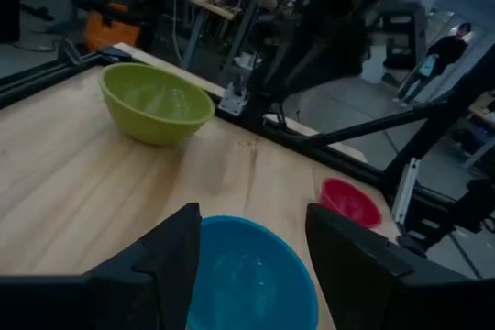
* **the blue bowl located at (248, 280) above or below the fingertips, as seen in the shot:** below
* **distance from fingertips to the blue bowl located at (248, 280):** 10.1 inches
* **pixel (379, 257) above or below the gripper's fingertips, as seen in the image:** below
